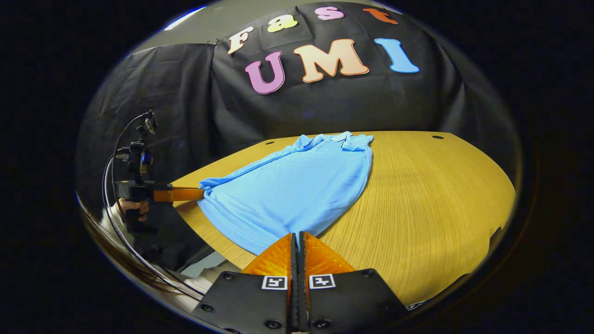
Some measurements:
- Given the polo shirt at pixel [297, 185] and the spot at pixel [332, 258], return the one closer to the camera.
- The spot at pixel [332, 258].
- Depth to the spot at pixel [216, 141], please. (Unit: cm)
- About 100.2 cm.
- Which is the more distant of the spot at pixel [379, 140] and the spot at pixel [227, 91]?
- The spot at pixel [227, 91].
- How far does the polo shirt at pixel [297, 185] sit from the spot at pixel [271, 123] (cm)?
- About 74.7 cm.
